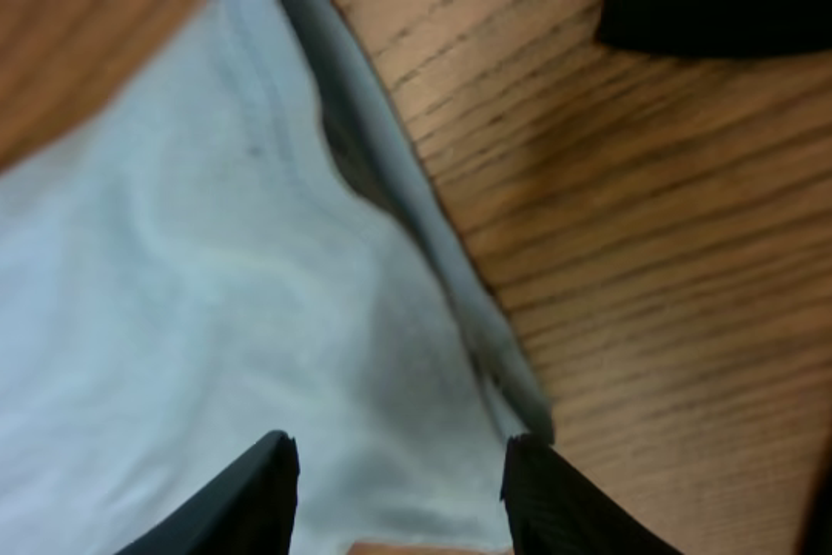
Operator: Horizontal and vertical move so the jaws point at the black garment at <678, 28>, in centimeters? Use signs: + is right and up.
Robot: (+6.2, +7.5)
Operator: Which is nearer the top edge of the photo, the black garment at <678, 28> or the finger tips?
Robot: the black garment at <678, 28>
